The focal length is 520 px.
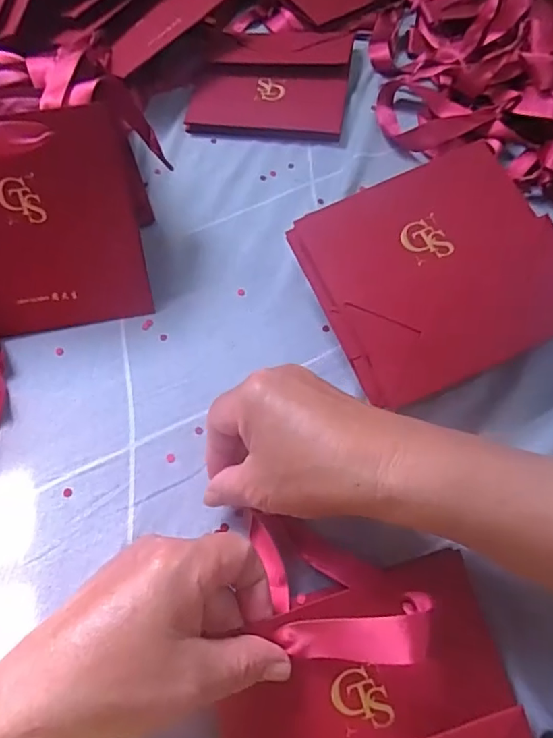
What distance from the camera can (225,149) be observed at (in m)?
0.462

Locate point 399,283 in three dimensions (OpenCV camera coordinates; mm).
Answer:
(75, -52, 316)

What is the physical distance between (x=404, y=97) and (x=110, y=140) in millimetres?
291

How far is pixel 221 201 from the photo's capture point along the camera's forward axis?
0.434 metres

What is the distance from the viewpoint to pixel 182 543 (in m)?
0.230

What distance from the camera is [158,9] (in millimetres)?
515

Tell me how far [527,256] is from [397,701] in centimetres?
25.9

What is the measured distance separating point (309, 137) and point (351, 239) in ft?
0.598

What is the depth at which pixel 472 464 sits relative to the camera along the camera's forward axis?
0.216 metres

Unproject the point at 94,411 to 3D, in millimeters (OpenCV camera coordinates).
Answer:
(-122, 28, 347)

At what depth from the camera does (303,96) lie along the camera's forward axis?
1.555 feet

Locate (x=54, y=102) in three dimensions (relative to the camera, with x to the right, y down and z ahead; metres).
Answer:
(-0.142, -0.170, 0.332)

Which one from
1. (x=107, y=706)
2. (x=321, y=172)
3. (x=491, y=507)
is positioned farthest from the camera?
(x=321, y=172)

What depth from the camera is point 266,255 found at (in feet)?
1.317

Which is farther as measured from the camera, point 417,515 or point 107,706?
point 417,515

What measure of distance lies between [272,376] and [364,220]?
0.138 m

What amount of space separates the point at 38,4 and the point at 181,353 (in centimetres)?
38.9

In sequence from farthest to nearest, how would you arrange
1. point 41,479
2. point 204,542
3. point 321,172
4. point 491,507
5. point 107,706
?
point 321,172 → point 41,479 → point 204,542 → point 491,507 → point 107,706

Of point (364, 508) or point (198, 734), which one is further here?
point (198, 734)

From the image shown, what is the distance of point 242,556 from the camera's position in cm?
24.3

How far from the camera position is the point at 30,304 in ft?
1.213

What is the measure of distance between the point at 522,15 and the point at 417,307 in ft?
1.068

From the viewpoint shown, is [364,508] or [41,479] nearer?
[364,508]
